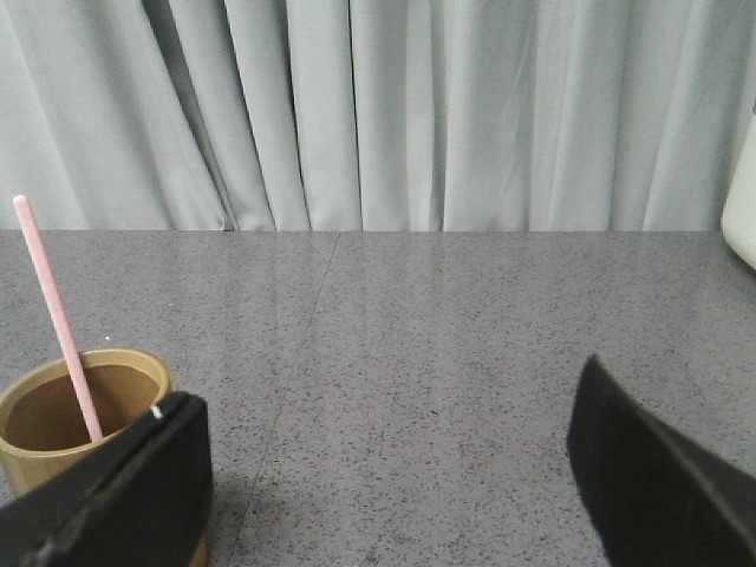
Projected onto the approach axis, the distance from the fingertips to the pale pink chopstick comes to 8 inches.
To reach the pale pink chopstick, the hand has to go left.
